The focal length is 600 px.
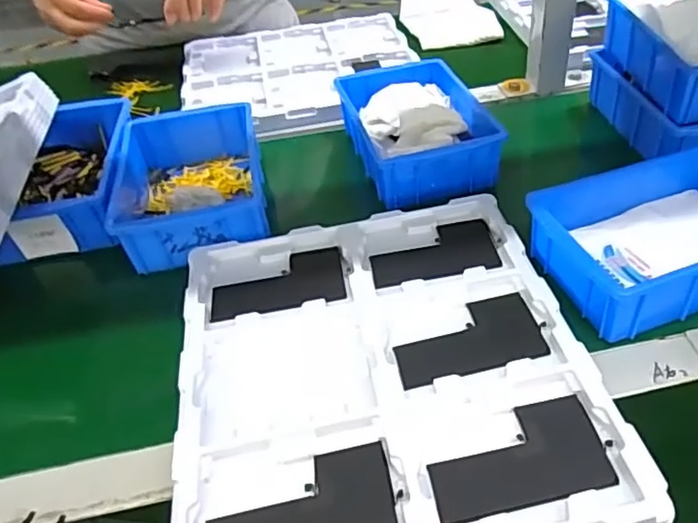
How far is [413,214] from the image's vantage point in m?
0.539

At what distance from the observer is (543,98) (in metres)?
0.743

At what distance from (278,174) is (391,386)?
815 millimetres

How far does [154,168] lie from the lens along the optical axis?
683mm

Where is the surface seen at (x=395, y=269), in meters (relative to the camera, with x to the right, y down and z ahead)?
(0.040, 0.007, 0.491)

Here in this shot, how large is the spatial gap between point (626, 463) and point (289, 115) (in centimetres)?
55.2

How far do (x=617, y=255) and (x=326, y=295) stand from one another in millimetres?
249

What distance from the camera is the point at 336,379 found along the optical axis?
1.347ft

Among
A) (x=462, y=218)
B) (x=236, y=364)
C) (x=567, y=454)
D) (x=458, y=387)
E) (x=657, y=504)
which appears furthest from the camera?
(x=462, y=218)

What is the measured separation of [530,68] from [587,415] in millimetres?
514

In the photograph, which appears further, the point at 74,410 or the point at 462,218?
the point at 74,410

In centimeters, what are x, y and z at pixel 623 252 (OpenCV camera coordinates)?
(23.7, -0.8, 49.2)

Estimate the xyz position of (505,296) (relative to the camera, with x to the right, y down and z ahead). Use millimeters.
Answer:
(123, 27, 458)

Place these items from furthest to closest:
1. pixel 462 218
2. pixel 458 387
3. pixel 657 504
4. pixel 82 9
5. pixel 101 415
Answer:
1. pixel 82 9
2. pixel 101 415
3. pixel 462 218
4. pixel 458 387
5. pixel 657 504

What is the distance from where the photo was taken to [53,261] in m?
0.612

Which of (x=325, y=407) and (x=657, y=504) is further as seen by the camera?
(x=325, y=407)

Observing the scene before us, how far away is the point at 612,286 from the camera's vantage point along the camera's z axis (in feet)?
1.337

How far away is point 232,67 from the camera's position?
2.841ft

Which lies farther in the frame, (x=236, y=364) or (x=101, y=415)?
(x=101, y=415)

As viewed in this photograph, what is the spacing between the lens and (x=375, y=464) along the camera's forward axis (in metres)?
0.361

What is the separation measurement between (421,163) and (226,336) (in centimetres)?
24.4

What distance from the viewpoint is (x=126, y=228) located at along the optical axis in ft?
1.731
